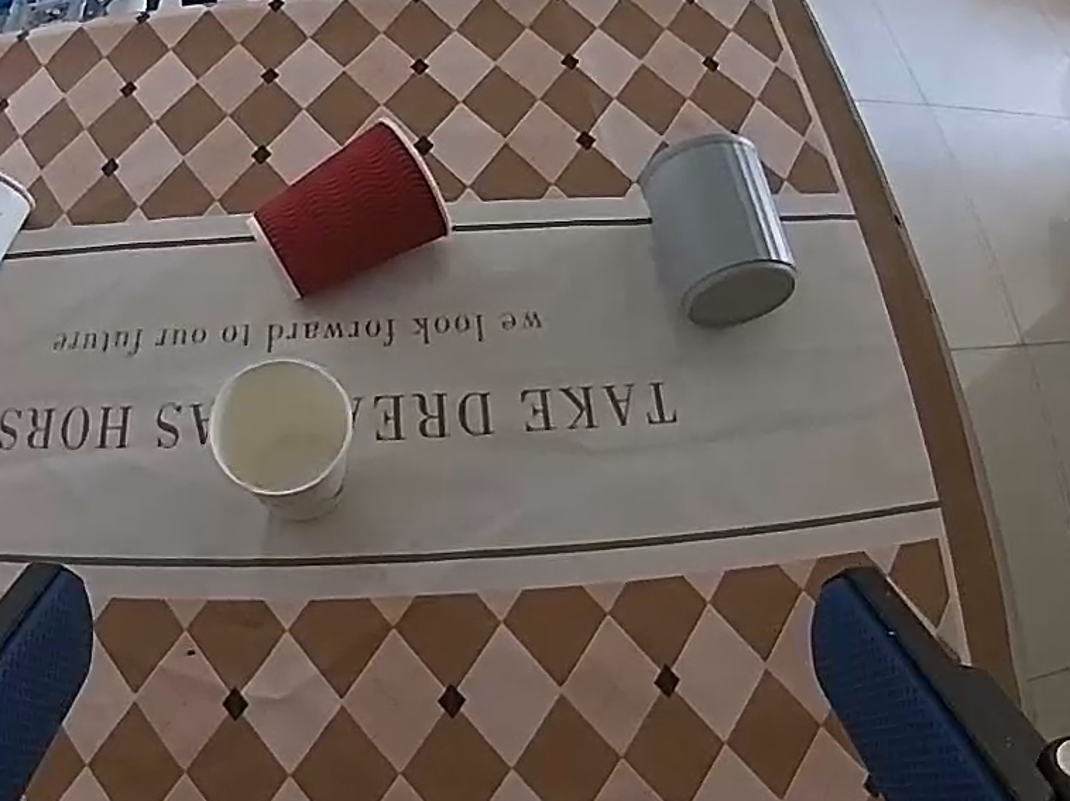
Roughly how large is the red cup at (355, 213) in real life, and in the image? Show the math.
Real span ≈ 10.5 cm
Opposite edges: (279, 264), (425, 168)
Apparent span = sqrt((425 - 279)^2 + (264 - 168)^2) = 175 px
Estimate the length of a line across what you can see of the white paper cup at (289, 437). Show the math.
Real span ≈ 7.4 cm
Opposite edges: (209, 423), (349, 449)
Apparent span = sqrt((349 - 209)^2 + (449 - 423)^2) = 142 px
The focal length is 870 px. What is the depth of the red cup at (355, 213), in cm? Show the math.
Depth = focal length * real span / apparent span = 870 * 10.5 / 175 = 52.2 cm
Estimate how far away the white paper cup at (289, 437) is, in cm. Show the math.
Depth = focal length * real span / apparent span = 870 * 7.4 / 142 = 45.3 cm
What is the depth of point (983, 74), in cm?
169.4
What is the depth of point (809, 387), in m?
0.533
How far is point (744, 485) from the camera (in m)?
0.503
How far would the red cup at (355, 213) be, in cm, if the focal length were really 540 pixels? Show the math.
Depth = focal length * real span / apparent span = 540 * 10.5 / 175 = 32.4 cm
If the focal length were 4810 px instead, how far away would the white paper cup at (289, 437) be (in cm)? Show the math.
Depth = focal length * real span / apparent span = 4810 * 7.4 / 142 = 250.7 cm
